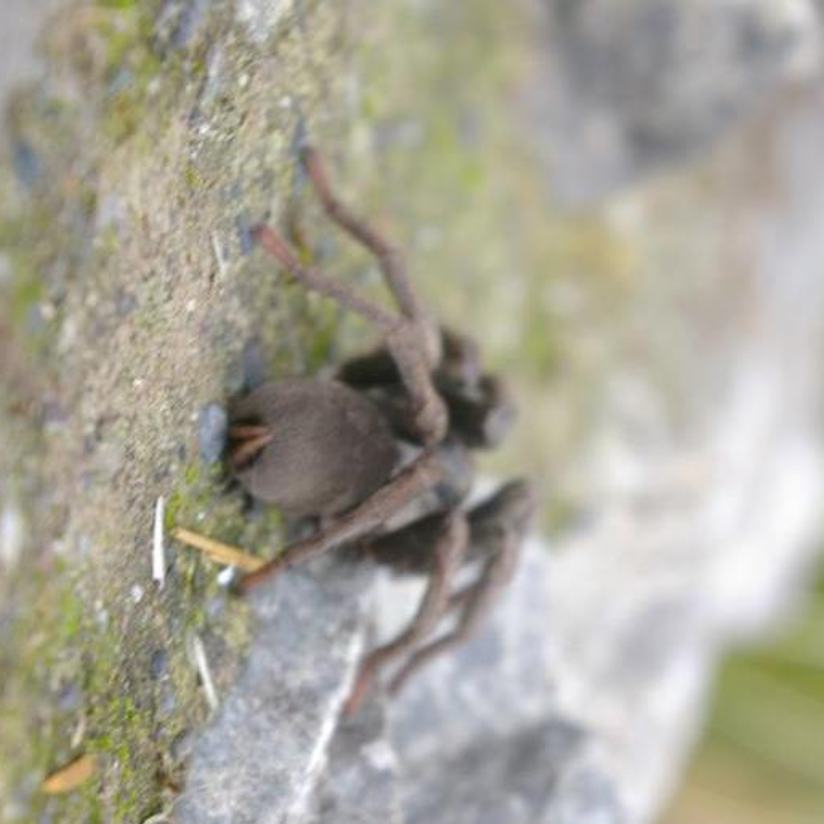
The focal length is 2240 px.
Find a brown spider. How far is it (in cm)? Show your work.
Location: (383, 452)
Edges: (305, 156), (443, 650)
Size in the image = sqrt((443 - 305)**2 + (650 - 156)**2) = 513 px
True size ~ 4.6 cm
Distance from the camera = focal length * true size / size in the image = 2240 * 4.6 / 513 = 20.1 cm
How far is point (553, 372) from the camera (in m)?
0.261
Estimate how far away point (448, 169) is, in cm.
23.7
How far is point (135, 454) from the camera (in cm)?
17.3
